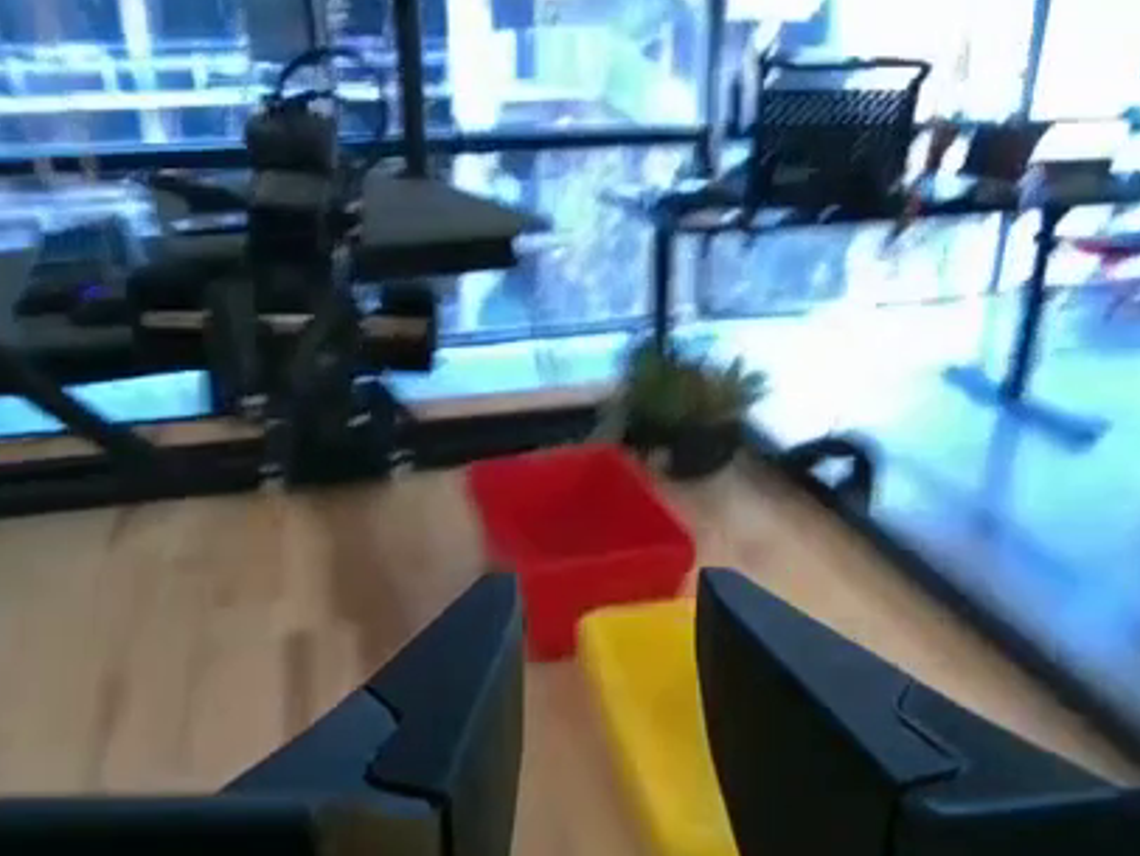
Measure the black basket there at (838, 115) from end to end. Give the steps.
Physical size: about 37.4 cm
Opposite edges: (830, 207), (843, 61)
Apparent size = sqrt((843 - 830)^2 + (207 - 61)^2) = 147 px
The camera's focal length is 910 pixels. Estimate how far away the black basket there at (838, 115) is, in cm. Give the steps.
Depth = focal length * physical size / apparent size = 910 * 37.4 / 147 = 231.5 cm
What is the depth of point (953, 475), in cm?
281.5
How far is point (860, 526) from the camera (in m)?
0.681
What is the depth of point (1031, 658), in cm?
52.3
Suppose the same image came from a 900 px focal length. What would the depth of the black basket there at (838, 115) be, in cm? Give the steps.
Depth = focal length * physical size / apparent size = 900 * 37.4 / 147 = 229.0 cm
